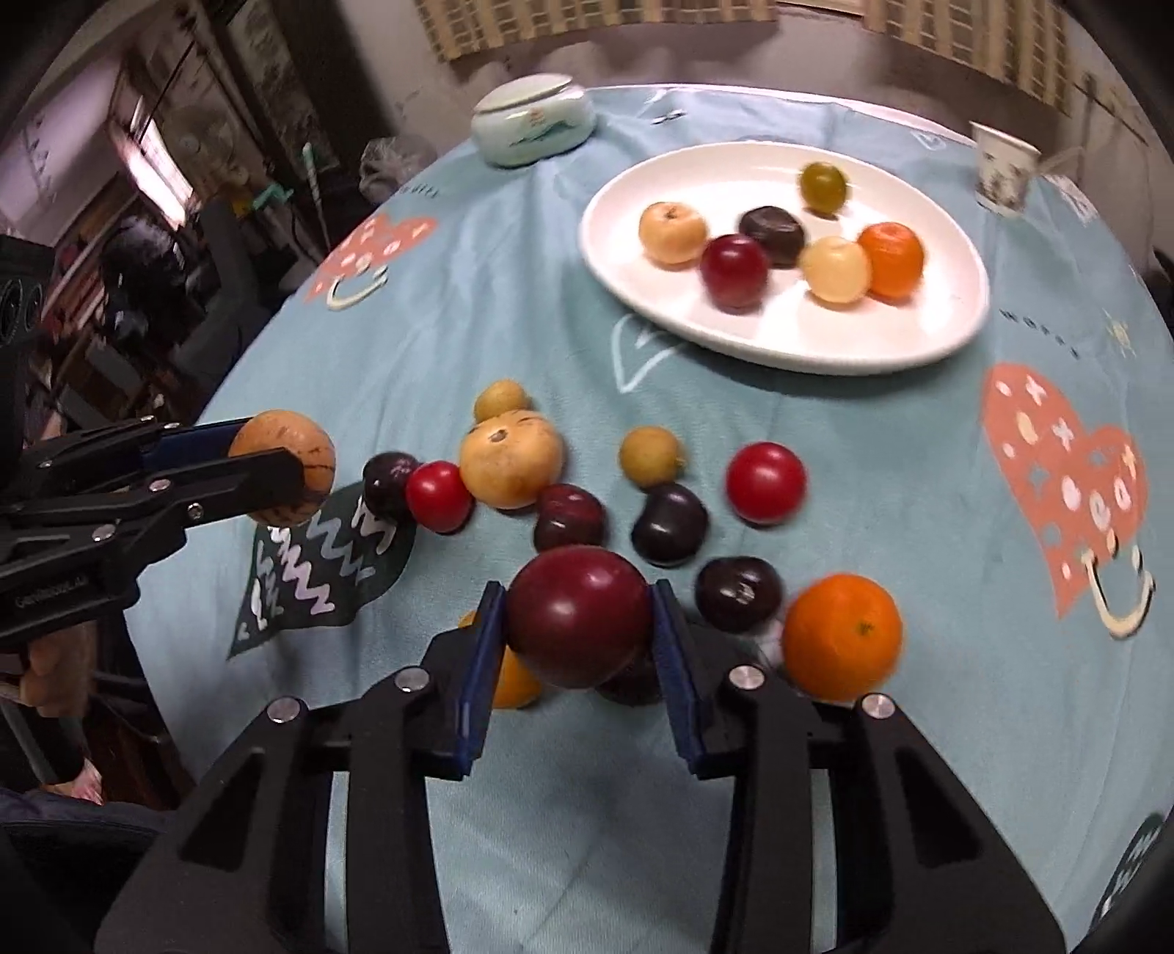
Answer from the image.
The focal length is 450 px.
Q1. Which would the camera see as farther away: the red tomato at pixel (765, 481) or the orange at pixel (841, 635)? Format: JSON
A1. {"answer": "red tomato"}

Q2. Would the pale apple at pixel (511, 458) go between two walls 3.3 cm apart? Format: JSON
A2. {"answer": false}

Q3. Of the pale apple at pixel (511, 458) and the dark red plum at pixel (579, 615), which one is farther from the camera? Format: JSON
A3. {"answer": "pale apple"}

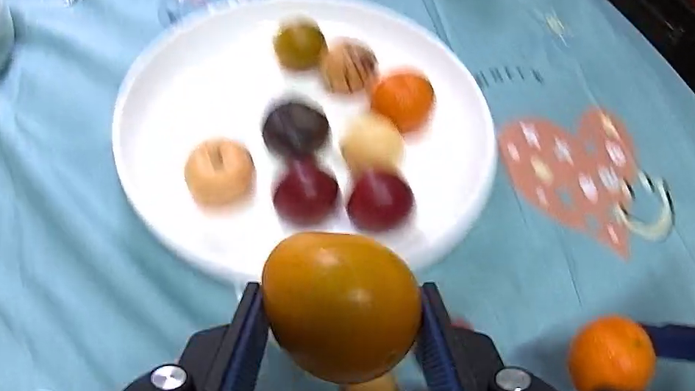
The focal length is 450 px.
Q4. Which would the camera see as farther away: the large yellow-orange fruit at pixel (341, 305) or the white plate at pixel (163, 182)? Format: JSON
A4. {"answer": "white plate"}

Q5. Would the large yellow-orange fruit at pixel (341, 305) go between two walls 5 cm apart? Format: JSON
A5. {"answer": true}

